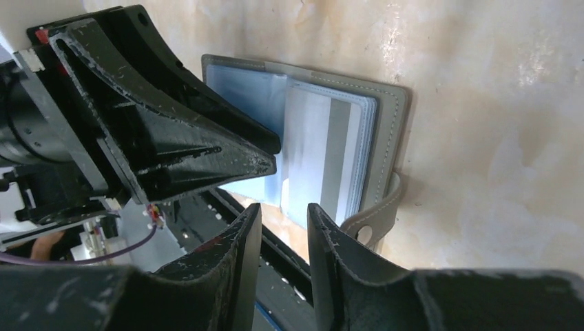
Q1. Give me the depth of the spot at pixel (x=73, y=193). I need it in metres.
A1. 0.354

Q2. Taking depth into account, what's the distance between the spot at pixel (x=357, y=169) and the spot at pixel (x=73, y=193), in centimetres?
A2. 35.8

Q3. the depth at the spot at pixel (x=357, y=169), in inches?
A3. 6.2

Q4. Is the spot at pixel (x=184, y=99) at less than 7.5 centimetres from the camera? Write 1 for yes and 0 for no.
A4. 0

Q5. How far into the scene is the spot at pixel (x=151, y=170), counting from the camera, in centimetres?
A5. 16.8

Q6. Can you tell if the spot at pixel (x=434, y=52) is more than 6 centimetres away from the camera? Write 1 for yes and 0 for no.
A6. 1

